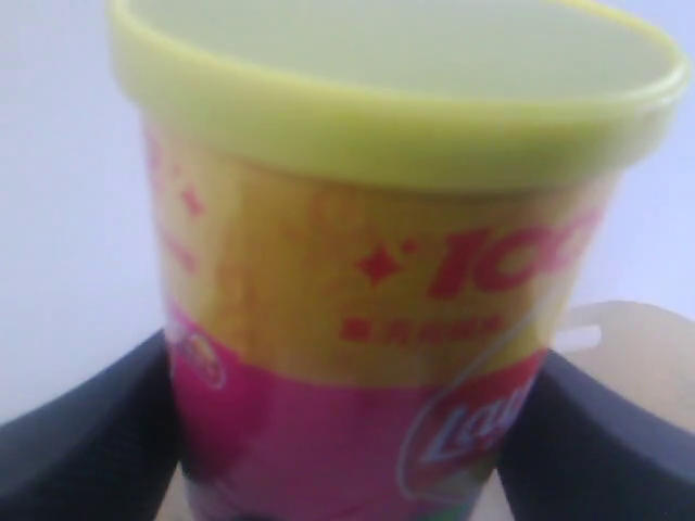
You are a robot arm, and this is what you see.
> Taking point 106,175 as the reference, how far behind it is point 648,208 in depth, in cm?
About 16.3 centimetres
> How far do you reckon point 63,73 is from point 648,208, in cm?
About 55.7 centimetres
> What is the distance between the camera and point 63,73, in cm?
About 37.4 centimetres
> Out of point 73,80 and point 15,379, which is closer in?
Point 73,80
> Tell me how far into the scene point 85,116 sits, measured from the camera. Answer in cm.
About 38.7 centimetres
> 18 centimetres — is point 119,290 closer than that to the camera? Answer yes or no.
No
